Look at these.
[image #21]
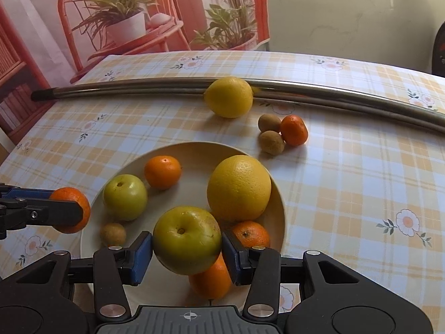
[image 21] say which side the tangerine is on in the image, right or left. right
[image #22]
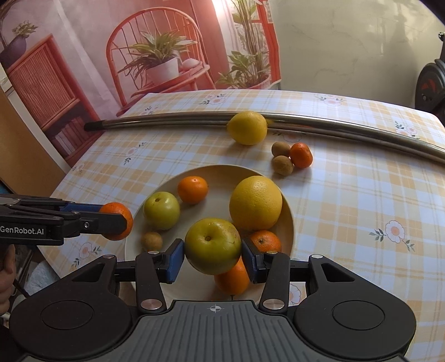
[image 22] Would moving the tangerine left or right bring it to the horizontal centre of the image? left
